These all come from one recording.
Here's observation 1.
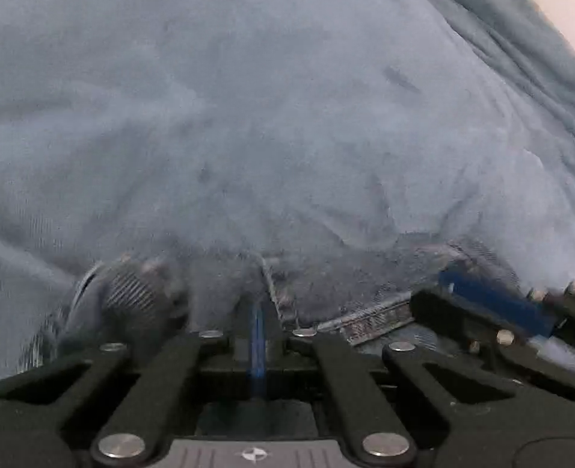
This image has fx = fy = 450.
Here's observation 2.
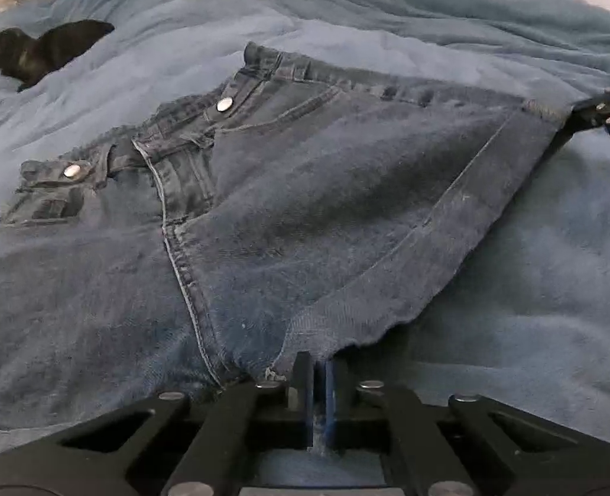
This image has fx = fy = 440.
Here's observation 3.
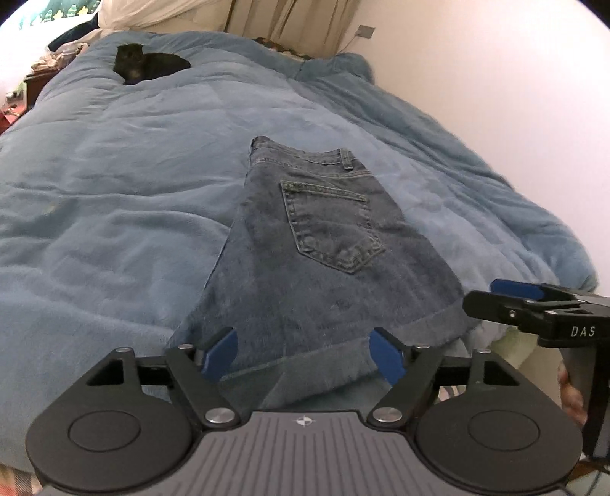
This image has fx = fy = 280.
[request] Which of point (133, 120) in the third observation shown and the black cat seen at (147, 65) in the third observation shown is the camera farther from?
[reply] The black cat seen at (147, 65) in the third observation shown is further.
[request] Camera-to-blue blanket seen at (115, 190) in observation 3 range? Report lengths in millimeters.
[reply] Approximately 305 millimetres.
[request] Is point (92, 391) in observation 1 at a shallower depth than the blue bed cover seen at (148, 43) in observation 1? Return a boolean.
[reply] true
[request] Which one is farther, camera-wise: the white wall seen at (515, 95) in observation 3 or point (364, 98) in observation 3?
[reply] That would be point (364, 98) in observation 3.
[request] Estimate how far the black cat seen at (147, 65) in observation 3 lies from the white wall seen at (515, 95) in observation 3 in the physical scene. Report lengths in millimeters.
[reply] roughly 1461 millimetres
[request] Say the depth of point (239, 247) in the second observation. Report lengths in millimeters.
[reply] The camera is 279 millimetres from point (239, 247) in the second observation.
